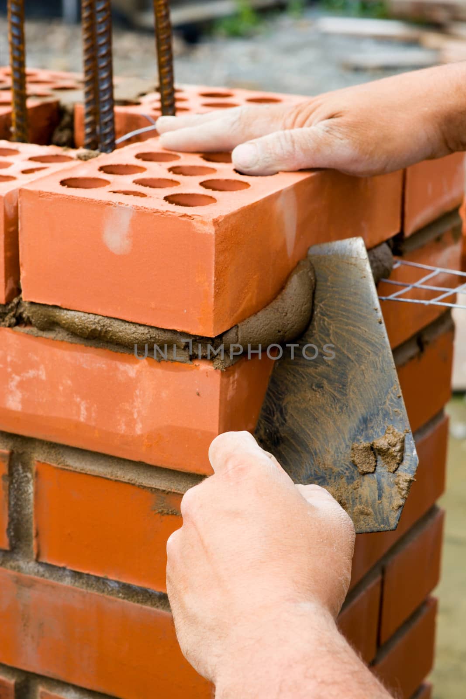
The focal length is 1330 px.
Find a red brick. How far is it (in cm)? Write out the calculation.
Pixel: (184, 234)
Opposite edges: (22, 251), (399, 215)
Size in the image = √((399 - 22)² + (251 - 215)²) = 379 px
Real size ≈ 21.4 cm
Depth = focal length × real size / size in the image = 1330 × 21.4 / 379 = 75.1 cm
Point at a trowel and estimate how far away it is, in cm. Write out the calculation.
Pixel: (343, 397)
Opposite edges: (329, 244), (356, 531)
Size in the image = √((356 - 329)² + (531 - 244)²) = 288 px
Real size ≈ 17.0 cm
Depth = focal length × real size / size in the image = 1330 × 17.0 / 288 = 78.5 cm
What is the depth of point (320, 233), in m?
0.829
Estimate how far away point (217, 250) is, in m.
0.718
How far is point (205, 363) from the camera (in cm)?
75.2
